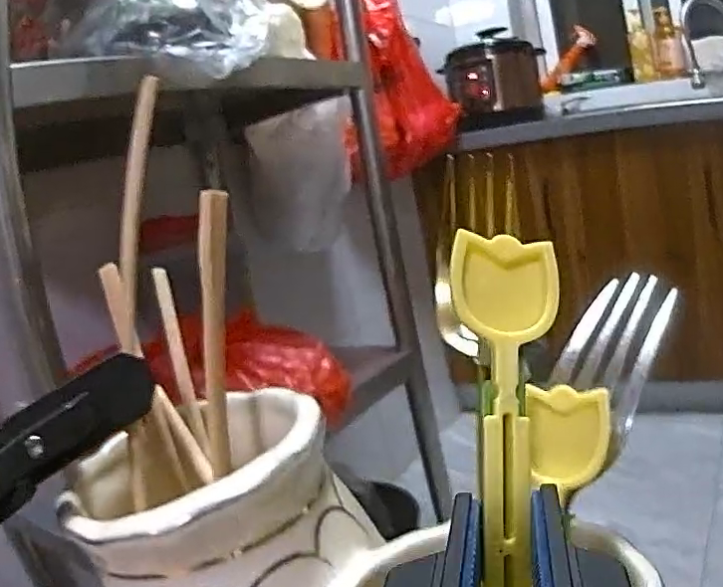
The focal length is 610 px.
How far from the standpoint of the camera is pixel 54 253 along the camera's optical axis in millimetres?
839

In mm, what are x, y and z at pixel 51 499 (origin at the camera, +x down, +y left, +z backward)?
(194, 330, -548)

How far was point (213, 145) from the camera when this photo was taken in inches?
42.19

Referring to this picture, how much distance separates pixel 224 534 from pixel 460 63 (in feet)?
5.463

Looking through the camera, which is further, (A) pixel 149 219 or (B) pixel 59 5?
(A) pixel 149 219

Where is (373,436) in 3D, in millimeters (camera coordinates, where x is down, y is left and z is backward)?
(340, -25, -1449)

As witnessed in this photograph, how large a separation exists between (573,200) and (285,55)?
93.0 cm

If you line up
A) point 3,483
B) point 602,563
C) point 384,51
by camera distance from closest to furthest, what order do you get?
1. point 602,563
2. point 3,483
3. point 384,51

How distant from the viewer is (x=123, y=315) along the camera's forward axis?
202 millimetres

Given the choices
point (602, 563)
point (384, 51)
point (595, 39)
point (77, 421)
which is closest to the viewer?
point (602, 563)

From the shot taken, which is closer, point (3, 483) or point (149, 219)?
point (3, 483)

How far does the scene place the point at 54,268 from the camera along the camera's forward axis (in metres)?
0.836

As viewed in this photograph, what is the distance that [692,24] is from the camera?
167.4cm

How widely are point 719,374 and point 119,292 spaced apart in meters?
1.491

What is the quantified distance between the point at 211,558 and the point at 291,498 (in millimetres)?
25

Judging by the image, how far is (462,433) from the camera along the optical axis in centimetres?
166.5

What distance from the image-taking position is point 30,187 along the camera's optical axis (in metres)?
0.804

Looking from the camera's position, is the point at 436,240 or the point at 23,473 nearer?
the point at 23,473

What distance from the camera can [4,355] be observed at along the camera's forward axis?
0.759 m

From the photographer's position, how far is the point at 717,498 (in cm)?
103.1

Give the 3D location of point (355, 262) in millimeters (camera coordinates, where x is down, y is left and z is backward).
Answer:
(-73, 16, -1437)

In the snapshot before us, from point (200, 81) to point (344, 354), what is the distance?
1.592 ft

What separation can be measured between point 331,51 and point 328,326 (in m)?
0.596
